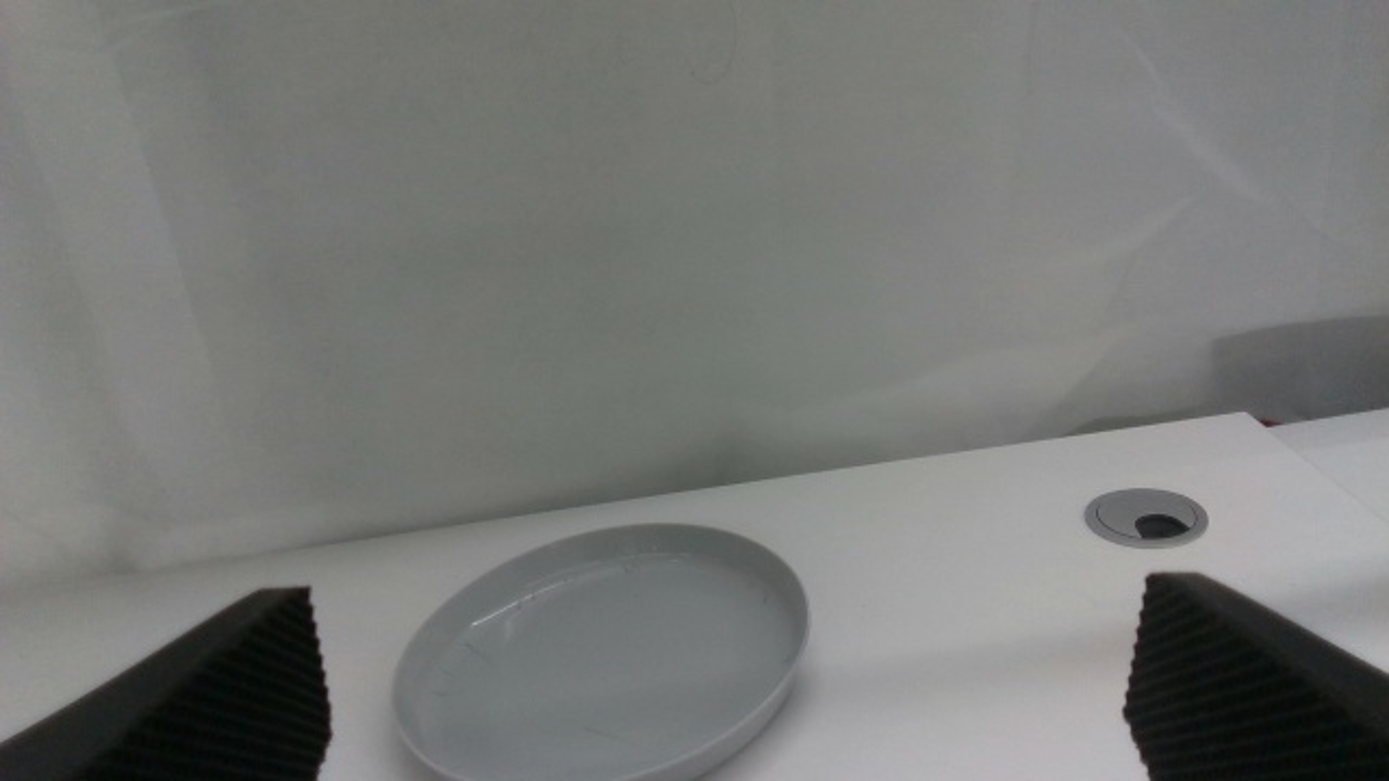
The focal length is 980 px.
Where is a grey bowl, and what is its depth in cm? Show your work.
Pixel: (610, 654)
Edges: (404, 653), (804, 653)
Span in the image = 804 - 404 = 400 px
Physical span ≈ 18.4 cm
Depth = focal length × physical span / span in the image = 980 × 18.4 / 400 = 45.1 cm
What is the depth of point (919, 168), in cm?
56.9
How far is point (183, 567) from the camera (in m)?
0.623
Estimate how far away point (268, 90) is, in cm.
51.6
